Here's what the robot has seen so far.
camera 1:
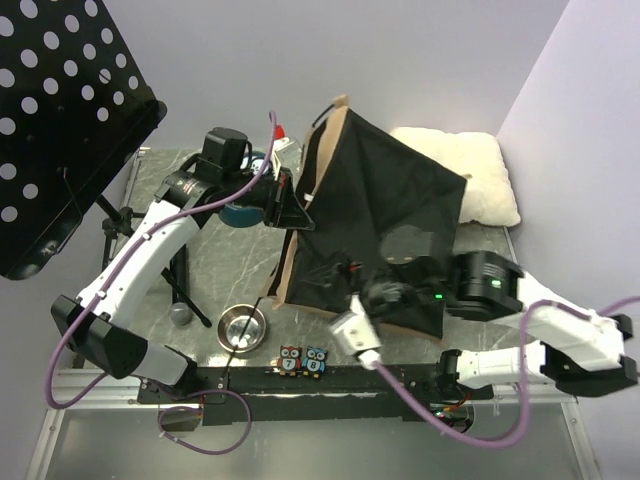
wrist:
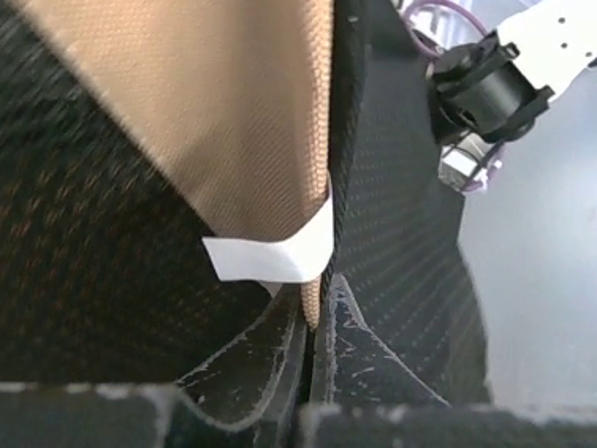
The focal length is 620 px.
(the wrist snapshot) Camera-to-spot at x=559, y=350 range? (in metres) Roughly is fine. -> 0.66 metres
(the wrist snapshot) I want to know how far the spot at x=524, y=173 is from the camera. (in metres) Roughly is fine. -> 0.69 metres
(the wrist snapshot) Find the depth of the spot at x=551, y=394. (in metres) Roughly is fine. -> 0.64 metres
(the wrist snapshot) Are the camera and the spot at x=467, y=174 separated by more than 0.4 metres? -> yes
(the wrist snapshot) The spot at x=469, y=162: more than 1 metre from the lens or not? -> no
